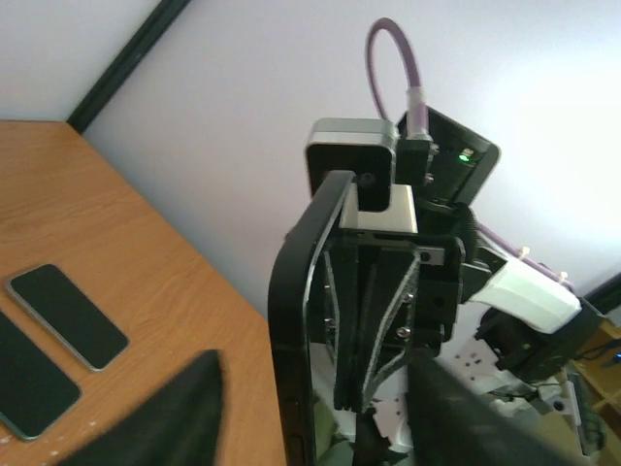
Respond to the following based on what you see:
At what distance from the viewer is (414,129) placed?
0.633 ft

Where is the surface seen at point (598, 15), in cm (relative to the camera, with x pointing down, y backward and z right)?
(-38.2, -65.8, 50.8)

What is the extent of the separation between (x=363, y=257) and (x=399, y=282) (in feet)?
0.08

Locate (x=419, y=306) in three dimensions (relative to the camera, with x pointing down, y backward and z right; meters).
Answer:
(0.041, -0.218, 0.064)

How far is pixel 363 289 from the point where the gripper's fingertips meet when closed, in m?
0.09

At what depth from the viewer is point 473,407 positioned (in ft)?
0.21

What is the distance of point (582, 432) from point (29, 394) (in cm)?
89.4

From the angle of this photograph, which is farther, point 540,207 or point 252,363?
point 540,207

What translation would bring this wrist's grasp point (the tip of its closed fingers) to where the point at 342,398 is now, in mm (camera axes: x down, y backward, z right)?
(27, -48, 12)

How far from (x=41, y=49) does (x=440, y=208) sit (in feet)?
2.10

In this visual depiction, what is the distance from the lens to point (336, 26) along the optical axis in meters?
0.71

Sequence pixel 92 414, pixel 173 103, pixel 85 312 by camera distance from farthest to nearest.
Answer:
pixel 173 103, pixel 85 312, pixel 92 414

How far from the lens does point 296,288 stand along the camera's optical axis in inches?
3.39

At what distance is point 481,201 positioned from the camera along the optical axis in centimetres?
76.3

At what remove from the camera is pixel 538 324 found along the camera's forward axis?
406 mm

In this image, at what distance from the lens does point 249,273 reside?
854 millimetres

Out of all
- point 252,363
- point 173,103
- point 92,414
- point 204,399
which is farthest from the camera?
point 173,103

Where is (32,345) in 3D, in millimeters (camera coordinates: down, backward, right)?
(116, -394, -289)

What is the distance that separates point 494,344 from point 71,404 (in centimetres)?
48.7

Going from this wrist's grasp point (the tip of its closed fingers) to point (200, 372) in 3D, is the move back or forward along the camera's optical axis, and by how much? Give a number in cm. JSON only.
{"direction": "back", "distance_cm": 1.8}

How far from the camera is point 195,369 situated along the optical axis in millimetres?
79

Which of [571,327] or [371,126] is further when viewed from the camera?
[571,327]

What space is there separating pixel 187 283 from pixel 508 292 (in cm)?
53.0

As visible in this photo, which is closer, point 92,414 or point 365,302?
point 365,302

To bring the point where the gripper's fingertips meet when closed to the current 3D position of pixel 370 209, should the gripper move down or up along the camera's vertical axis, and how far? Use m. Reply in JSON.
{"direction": "up", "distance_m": 0.048}

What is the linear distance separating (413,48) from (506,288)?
53.4 centimetres

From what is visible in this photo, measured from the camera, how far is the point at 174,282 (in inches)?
26.11
